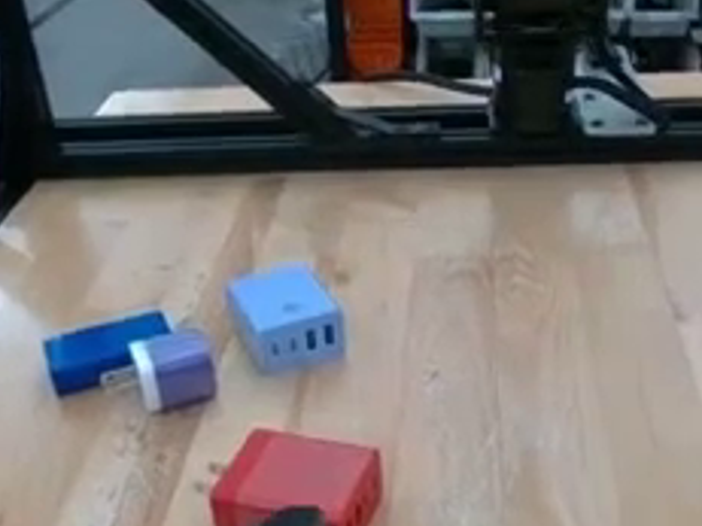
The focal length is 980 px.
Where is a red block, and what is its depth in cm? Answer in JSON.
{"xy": [290, 472], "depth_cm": 38.6}
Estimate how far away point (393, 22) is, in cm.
261.4
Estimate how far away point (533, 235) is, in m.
0.599
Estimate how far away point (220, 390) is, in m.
0.479
